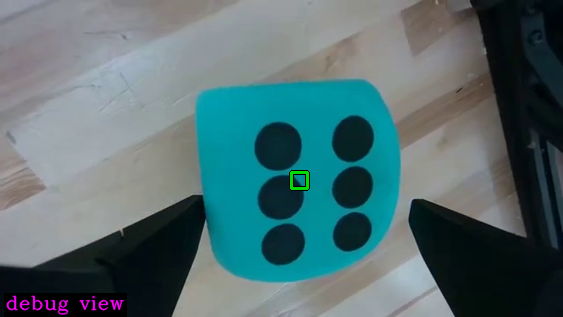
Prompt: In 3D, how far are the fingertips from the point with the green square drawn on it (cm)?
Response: Approximately 1.1 cm.

